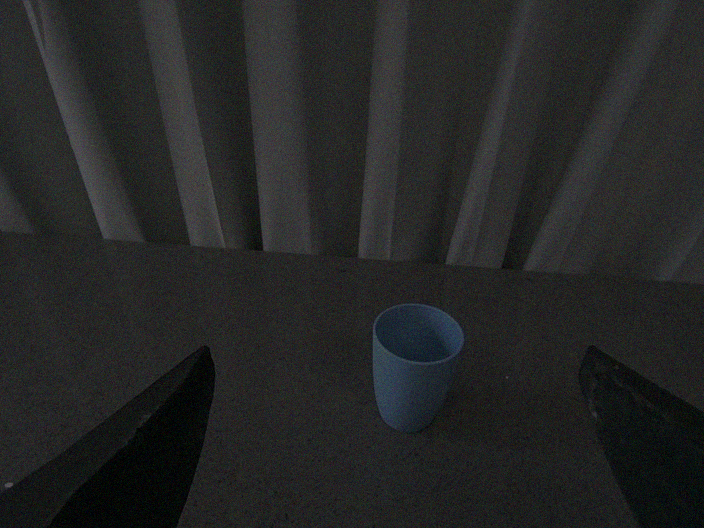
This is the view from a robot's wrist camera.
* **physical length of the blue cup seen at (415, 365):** 11.7 cm
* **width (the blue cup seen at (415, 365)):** 7.1 cm
